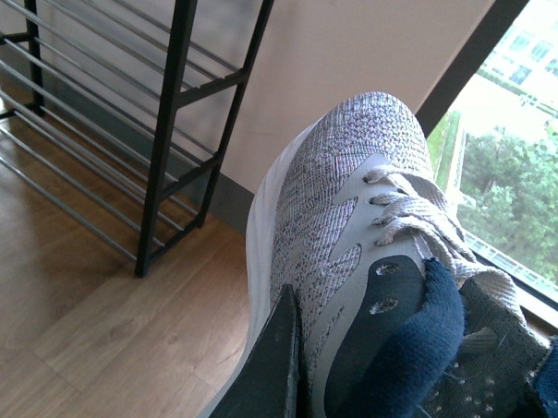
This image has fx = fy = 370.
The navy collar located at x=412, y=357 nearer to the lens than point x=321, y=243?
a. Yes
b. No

a. Yes

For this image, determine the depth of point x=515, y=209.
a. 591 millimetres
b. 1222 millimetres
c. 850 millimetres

c. 850 millimetres

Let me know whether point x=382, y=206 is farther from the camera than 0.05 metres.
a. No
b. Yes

b. Yes

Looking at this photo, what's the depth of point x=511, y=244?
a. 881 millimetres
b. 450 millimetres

a. 881 millimetres

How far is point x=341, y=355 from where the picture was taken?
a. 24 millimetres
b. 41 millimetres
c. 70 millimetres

c. 70 millimetres

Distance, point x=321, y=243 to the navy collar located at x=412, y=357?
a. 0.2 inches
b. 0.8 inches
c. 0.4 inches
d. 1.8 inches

d. 1.8 inches

